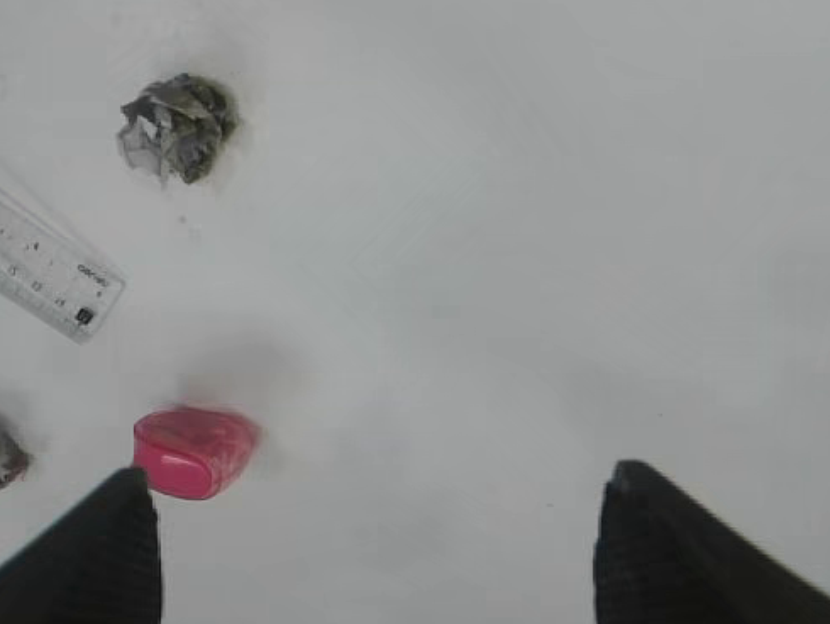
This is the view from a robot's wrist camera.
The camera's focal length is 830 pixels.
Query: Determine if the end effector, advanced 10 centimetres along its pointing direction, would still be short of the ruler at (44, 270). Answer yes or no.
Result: Yes
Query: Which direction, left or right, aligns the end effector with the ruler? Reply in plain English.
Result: Confirmed: left.
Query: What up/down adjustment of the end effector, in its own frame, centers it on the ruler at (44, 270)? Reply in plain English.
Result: Move the gripper 4.0 centimetres down.
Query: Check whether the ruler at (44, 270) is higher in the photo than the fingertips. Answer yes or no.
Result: Yes.
